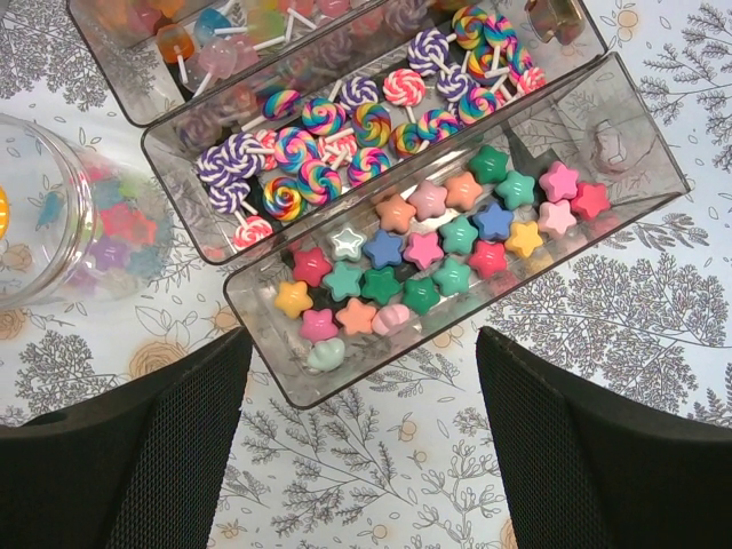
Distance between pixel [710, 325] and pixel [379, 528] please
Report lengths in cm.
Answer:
25.1cm.
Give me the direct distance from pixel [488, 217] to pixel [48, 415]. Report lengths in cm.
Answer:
23.7cm.
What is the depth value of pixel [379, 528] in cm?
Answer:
28.6cm.
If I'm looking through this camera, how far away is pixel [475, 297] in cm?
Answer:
25.2cm.
